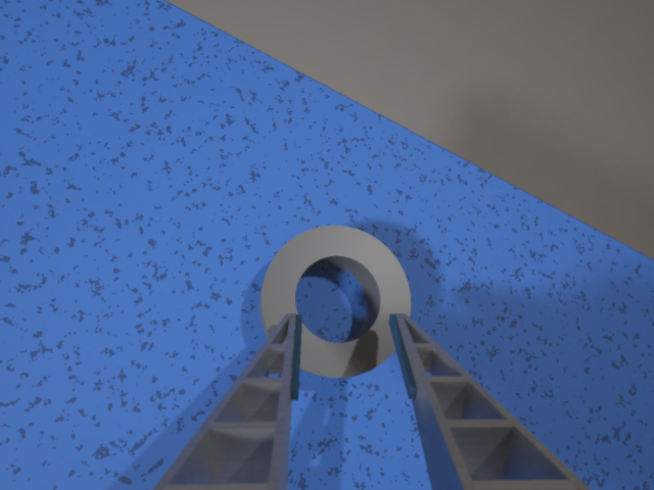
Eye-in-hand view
From the lens, the point at (119,49) is about one hundred eighty-eight millimetres away.
The straight-line distance between the point at (497,155) and the point at (119,49) is one thousand sixty-nine millimetres.
Along the camera's viewing axis, the point at (497,155) is one thousand one hundred nine millimetres out.
Relative to the camera, the point at (231,92) sits at a depth of one hundred ninety-three millimetres.
The actual distance between the point at (231,92) and the point at (545,149) is close to one thousand one hundred forty-seven millimetres.
In camera coordinates, the point at (465,121) has a depth of one thousand one hundred sixteen millimetres.
Relative to the camera, the point at (342,289) sits at a depth of one hundred eighty millimetres.
